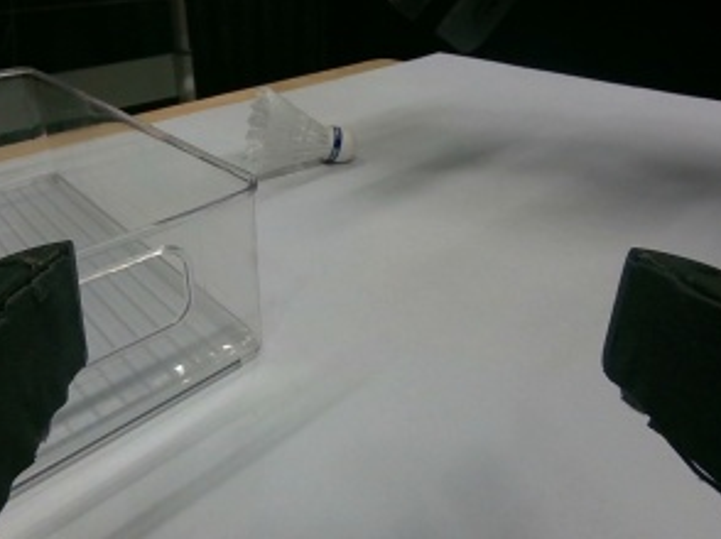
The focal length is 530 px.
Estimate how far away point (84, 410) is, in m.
0.18
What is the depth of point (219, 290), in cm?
19.7
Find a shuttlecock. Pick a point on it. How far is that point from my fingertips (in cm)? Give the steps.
Where the fingertips would meet: pixel (339, 280), depth ≈ 11.4 cm
Shuttlecock: pixel (297, 138), depth ≈ 37.3 cm
Ahead = object depth - fingertip depth = 37.3 - 11.4 = 25.9 cm
Right of the fingertips ≈ -0.7 cm
Down from the fingertips ≈ -8.2 cm
Total distance = √(ahead² + right² + down²) = √(25.9² + (-0.7)² + (-8.2)²) = 27.2 cm
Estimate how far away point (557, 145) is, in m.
0.43
